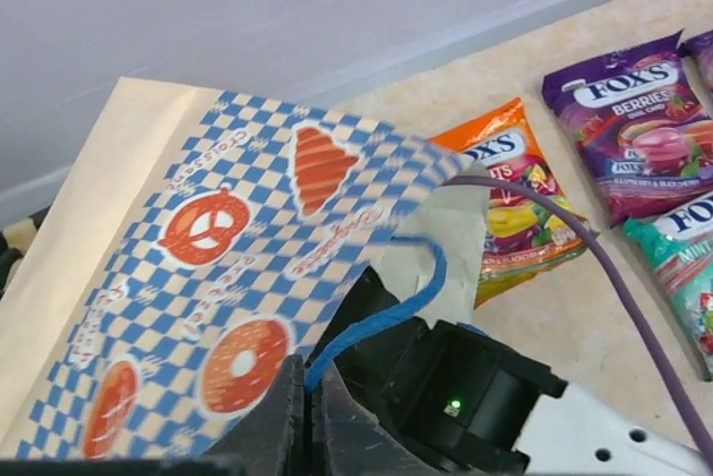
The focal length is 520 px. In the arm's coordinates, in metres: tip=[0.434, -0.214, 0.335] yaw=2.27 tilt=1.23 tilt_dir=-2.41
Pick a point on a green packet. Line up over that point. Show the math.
Green packet: at (680, 241)
Spot straight below the gripper: (355, 453)
Offset right in the image ≈ 0.277 m
Offset up in the image ≈ 0.163 m
Image right, in the arm's axes = (cos(yaw), sin(yaw)) = (cos(2.27), sin(2.27)) = (-0.644, 0.765)
Image up, in the arm's axes = (-sin(yaw), cos(yaw)) = (-0.765, -0.644)
Move = offset right * image right + offset up * image up = 0.277 * (-0.644, 0.765) + 0.163 * (-0.765, -0.644) = (-0.303, 0.107) m
Goal = tip + move = (0.434, -0.214) + (-0.303, 0.107) = (0.131, -0.107) m
Distance to move = sqrt((-0.303)^2 + 0.107^2) = 0.321 m
Lined up to begin with (within 0.02 m)? 0.321 >= 0.02, so no
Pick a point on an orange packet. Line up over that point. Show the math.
Orange packet: at (529, 241)
Spot straight below the gripper: (355, 453)
Offset right in the image ≈ 0.159 m
Offset up in the image ≈ 0.175 m
Image right, in the arm's axes = (cos(yaw), sin(yaw)) = (cos(2.27), sin(2.27)) = (-0.644, 0.765)
Image up, in the arm's axes = (-sin(yaw), cos(yaw)) = (-0.765, -0.644)
Move = offset right * image right + offset up * image up = 0.159 * (-0.644, 0.765) + 0.175 * (-0.765, -0.644) = (-0.236, 0.009) m
Goal = tip + move = (0.434, -0.214) + (-0.236, 0.009) = (0.198, -0.205) m
Distance to move = sqrt((-0.236)^2 + 0.009^2) = 0.236 m
Lined up to begin with (within 0.02 m)? 0.236 >= 0.02, so no
